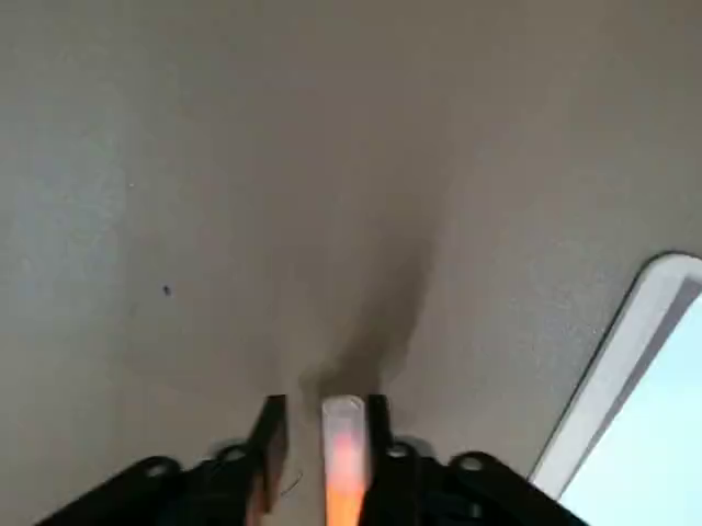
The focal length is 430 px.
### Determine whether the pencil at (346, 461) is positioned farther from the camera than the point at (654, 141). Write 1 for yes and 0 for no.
1

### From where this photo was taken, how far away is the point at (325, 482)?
around 0.177 metres

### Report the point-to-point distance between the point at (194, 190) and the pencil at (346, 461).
around 0.118 metres

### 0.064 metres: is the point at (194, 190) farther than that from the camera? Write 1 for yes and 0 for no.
1

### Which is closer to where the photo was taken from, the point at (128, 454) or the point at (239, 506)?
the point at (239, 506)

